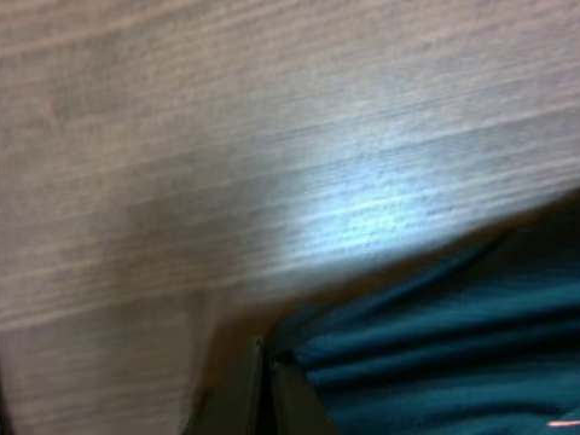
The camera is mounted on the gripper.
pixel column 371, row 160 depth estimate (m):
0.17
range pixel column 347, row 97 to pixel column 15, row 125 (m):
0.15
estimated depth of pixel column 347, row 97 (m):
0.17
pixel column 340, row 175 z-depth (m):
0.17
